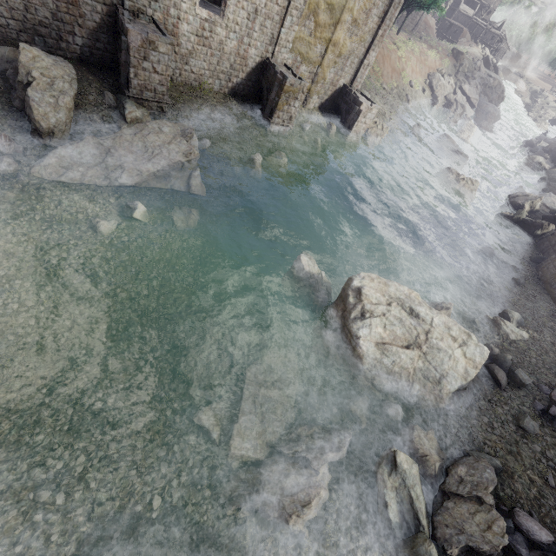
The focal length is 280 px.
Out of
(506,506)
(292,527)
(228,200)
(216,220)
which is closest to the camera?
(292,527)

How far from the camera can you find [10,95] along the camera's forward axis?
40.6 ft

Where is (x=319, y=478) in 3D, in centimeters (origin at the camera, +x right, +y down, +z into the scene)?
(125, 605, 840)

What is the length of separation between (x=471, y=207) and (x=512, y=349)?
64.4 ft

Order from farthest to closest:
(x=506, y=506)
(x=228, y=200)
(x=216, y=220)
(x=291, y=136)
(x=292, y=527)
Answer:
(x=291, y=136) → (x=228, y=200) → (x=216, y=220) → (x=506, y=506) → (x=292, y=527)

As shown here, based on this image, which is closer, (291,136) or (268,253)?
(268,253)

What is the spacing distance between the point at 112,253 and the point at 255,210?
8182mm

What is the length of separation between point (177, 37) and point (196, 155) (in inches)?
309

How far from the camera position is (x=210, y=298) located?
40.7 ft

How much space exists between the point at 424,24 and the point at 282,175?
72.0m

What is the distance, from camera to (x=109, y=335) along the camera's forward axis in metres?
9.92

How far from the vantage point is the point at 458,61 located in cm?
5338

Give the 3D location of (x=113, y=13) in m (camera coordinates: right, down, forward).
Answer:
(-8.67, -13.93, 14.64)

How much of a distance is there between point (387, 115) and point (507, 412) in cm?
3369

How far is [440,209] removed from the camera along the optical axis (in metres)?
26.3

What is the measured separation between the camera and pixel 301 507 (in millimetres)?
7484

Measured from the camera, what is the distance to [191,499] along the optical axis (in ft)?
26.0

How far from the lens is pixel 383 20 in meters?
23.0

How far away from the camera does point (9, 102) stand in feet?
41.0

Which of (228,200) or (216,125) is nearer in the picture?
(228,200)

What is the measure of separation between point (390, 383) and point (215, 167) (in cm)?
1510

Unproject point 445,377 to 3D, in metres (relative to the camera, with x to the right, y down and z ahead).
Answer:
(6.93, 4.12, 11.52)
